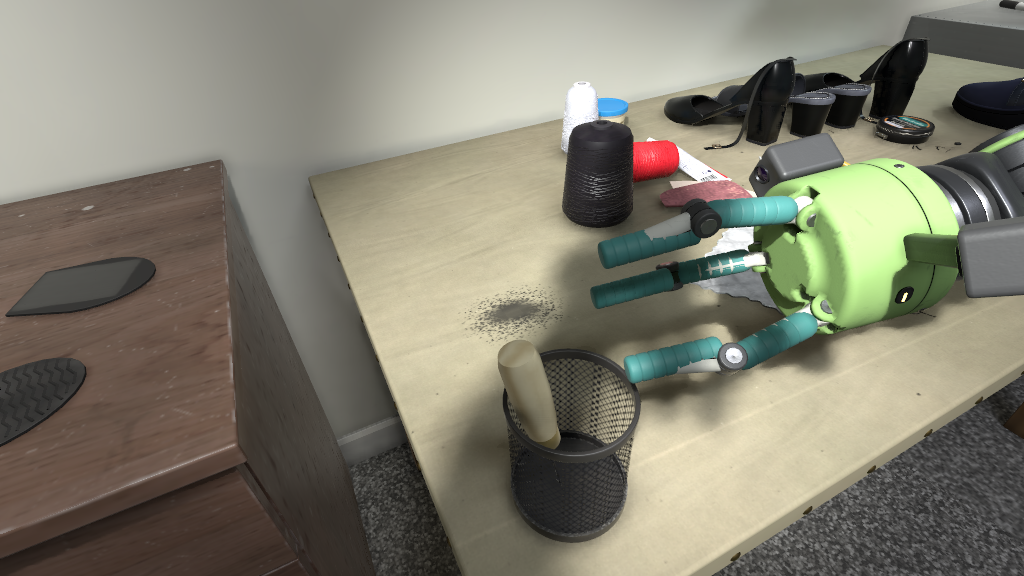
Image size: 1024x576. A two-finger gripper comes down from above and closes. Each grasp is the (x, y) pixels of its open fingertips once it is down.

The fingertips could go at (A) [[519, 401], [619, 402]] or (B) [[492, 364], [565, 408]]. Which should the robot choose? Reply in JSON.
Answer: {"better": "B", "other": "finger_hits_object"}

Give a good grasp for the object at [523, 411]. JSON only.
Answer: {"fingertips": [[485, 379], [566, 384]]}

